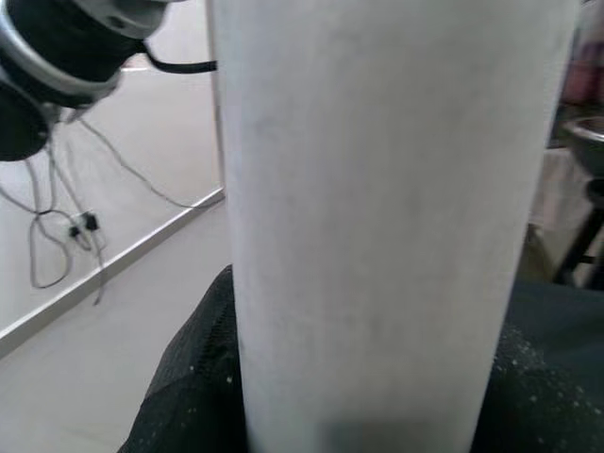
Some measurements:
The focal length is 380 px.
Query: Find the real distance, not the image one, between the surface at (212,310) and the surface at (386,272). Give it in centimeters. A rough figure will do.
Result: ~4 cm
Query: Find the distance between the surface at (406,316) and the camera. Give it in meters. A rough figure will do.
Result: It's 0.05 m away.
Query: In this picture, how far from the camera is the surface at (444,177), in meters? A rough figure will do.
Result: The camera is 0.05 m from the surface at (444,177).
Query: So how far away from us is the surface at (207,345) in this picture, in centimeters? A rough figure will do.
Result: 6 cm from the camera.
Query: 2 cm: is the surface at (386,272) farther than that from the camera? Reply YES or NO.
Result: YES.
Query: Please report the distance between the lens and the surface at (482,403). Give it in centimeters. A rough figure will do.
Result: Around 6 cm.
